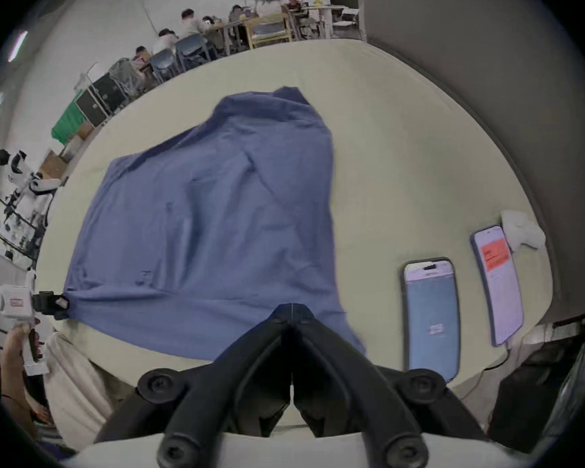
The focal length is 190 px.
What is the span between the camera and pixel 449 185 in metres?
0.22

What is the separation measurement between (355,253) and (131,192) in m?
0.46

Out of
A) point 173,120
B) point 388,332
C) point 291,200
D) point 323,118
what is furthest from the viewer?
point 173,120

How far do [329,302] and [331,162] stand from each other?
0.20m

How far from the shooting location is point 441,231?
202mm

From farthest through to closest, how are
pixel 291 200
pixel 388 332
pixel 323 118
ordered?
pixel 323 118 > pixel 291 200 > pixel 388 332

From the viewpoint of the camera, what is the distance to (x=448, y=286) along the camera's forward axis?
17.2 centimetres

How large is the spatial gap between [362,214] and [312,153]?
12.4 centimetres

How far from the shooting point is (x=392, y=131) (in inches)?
11.15

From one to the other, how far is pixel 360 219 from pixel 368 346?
15.0 cm

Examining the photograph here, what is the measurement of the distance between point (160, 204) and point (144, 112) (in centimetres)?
71.8

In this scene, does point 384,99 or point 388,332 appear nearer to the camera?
point 388,332

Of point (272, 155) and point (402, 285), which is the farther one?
point (272, 155)

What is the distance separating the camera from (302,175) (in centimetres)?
26.4

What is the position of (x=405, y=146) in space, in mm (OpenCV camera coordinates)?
(193, -148, 265)

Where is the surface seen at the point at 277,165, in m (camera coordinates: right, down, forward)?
(-0.022, -0.103, 0.274)

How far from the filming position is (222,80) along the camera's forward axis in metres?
0.52

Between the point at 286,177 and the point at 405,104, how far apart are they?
347 mm

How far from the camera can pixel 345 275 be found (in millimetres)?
206

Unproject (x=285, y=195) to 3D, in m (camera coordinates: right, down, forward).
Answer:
(-0.009, -0.053, 0.257)

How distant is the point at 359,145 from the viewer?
10.87 inches

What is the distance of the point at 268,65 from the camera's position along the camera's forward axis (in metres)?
0.52

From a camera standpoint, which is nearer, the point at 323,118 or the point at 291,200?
the point at 291,200
